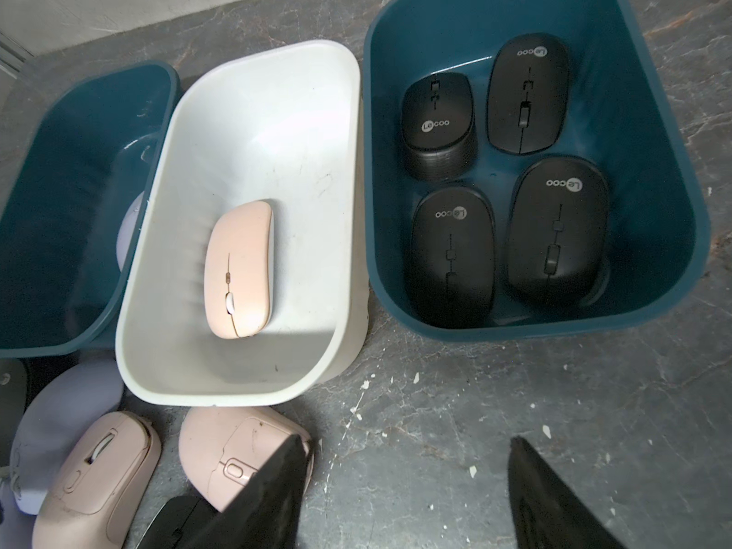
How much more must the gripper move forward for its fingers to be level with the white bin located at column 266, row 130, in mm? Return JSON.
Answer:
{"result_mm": 247}
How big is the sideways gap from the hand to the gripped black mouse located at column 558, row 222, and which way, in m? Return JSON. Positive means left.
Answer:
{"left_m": -0.090}
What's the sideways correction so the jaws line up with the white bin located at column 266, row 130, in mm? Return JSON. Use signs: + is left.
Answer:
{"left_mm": 135}
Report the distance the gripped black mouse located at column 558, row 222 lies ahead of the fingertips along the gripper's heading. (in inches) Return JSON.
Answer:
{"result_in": 4.7}
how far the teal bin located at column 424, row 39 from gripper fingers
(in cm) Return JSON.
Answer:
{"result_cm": 27.5}
